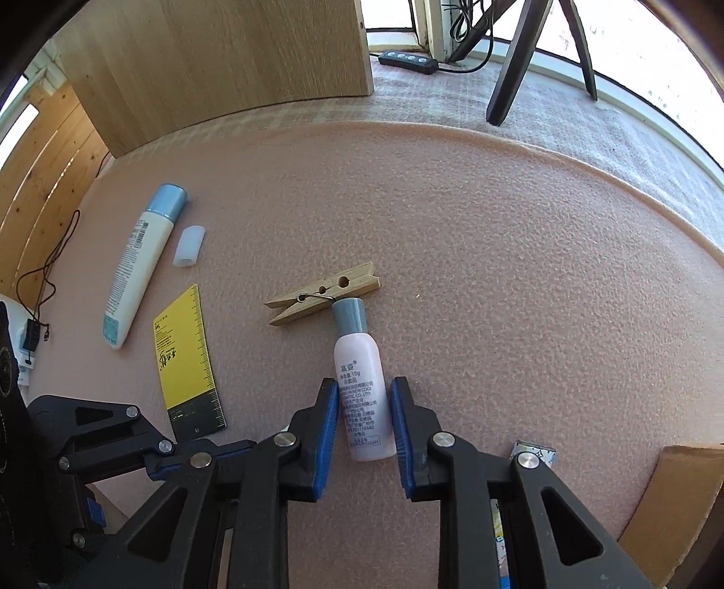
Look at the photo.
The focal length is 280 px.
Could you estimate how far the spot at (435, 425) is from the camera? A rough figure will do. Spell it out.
nine centimetres

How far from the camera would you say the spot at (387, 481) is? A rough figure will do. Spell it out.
eleven centimetres

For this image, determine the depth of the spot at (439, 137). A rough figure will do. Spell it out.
sixteen centimetres

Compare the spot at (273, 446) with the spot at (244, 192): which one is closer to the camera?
the spot at (273, 446)

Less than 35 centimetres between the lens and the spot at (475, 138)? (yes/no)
yes

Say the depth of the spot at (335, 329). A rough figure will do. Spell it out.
fourteen centimetres

